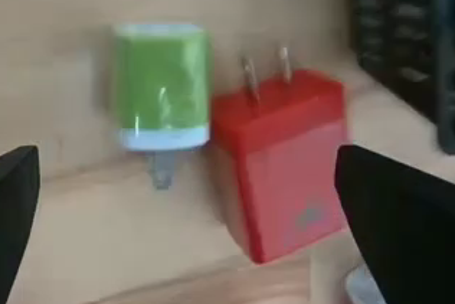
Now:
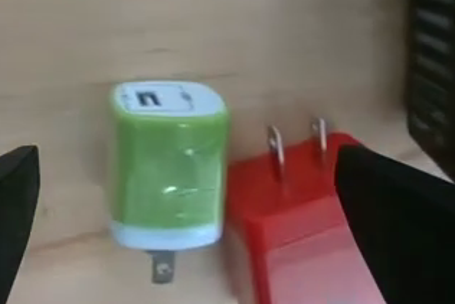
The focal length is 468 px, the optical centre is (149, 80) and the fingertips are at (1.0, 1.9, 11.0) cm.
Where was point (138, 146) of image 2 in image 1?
[136, 59]
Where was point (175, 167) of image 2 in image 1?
[167, 77]
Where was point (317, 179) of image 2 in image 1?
[285, 97]
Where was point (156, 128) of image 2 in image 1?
[149, 44]
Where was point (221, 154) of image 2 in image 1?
[203, 70]
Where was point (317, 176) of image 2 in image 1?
[285, 95]
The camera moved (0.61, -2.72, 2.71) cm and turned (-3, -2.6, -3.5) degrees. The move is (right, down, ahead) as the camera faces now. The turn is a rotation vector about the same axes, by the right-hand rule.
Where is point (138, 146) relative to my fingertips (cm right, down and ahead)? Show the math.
Same point in image 1: (136, 59)
Lens distortion: small
Corrected for the turn = (136, 59) rotated by (3, 2.6, 3.5) degrees = (159, 34)
Parallax in y = 34 - 146 = -112 px
Pixels from centre = 34 - 80 = -46 px
Depth = (focal length × move down - pixels from centre × move ahead) / parallax = (468 × (-2.72) - (-46) × 2.71) / (-112) = (-1272.96 - (-124.66)) / (-112) = -1148.3 / (-112) = 10.3 cm
Right of the camera = (x - centre x) × depth / focal length = (138 - 149) × 10.3 / 468 = -0.2 cm
Down from the camera = (y - centre y) × depth / focal length = (146 - 80) × 10.3 / 468 = 1.5 cm
From the fingertips = (right, down, depth) - fingertips = (-0.2, 1.5, 10.3) - (1.0, 1.9, 11.0) = (-1.2, -0.4, -0.7) cm
Between the fingers? yes
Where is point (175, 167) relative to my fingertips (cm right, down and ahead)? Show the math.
Same point in image 1: (167, 77)
Lens distortion: small
Corrected for the turn = (167, 77) rotated by (3, 2.6, 3.5) degrees = (189, 54)
Parallax in y = 54 - 167 = -113 px
Pixels from centre = 54 - 80 = -26 px
Depth = (focal length × move down - pixels from centre × move ahead) / parallax = (468 × (-2.72) - (-26) × 2.71) / (-113) = (-1272.96 - (-70.46)) / (-113) = -1202.5 / (-113) = 10.6 cm
Right of the camera = (x - centre x) × depth / focal length = (175 - 149) × 10.6 / 468 = 0.6 cm
Down from the camera = (y - centre y) × depth / focal length = (167 - 80) × 10.6 / 468 = 2.0 cm
From the fingertips = (right, down, depth) - fingertips = (0.6, 2.0, 10.6) - (1.0, 1.9, 11.0) = (-0.4, 0.1, -0.4) cm
Between the fingers? yes
